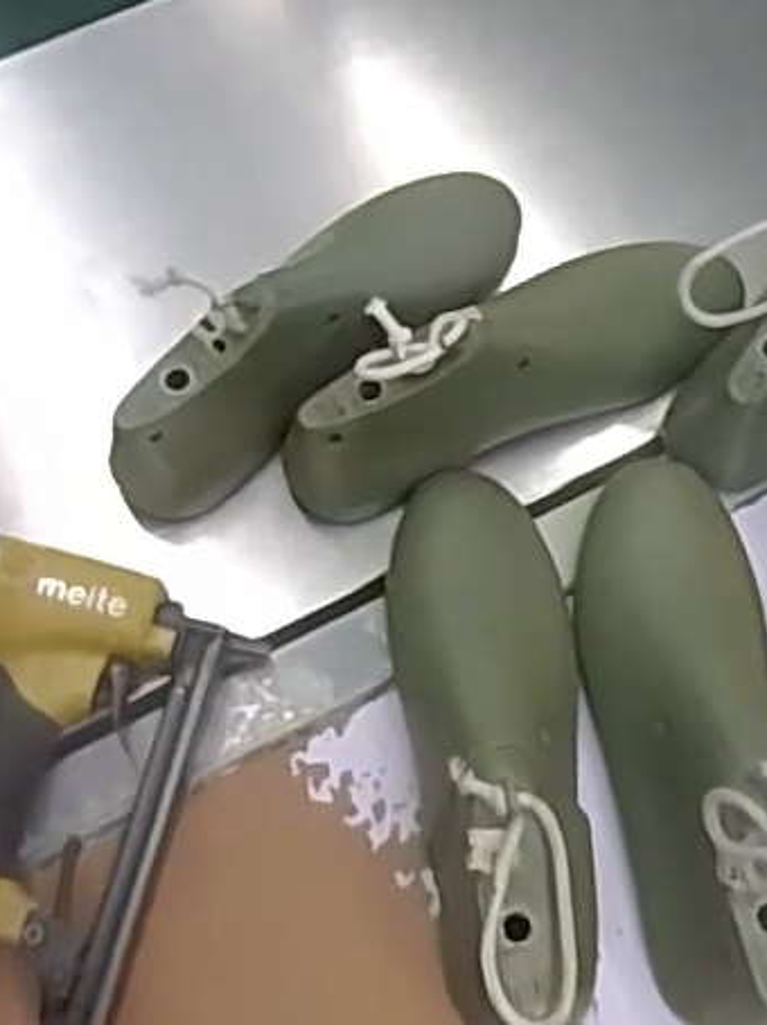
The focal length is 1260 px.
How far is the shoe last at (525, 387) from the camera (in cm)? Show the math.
Edge pixels: (284, 471), (679, 303)
Real size ~ 20.6 cm
Size in pixels = sqrt((679 - 284)**2 + (471 - 303)**2) = 429 px
Distance from the camera = focal length * real size / size in pixels = 1260 * 20.6 / 429 = 60.5 cm
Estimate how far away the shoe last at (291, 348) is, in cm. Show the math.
Edge pixels: (115, 483), (500, 183)
Real size ~ 23.7 cm
Size in pixels = sqrt((500 - 115)**2 + (483 - 183)**2) = 488 px
Distance from the camera = focal length * real size / size in pixels = 1260 * 23.7 / 488 = 61.2 cm
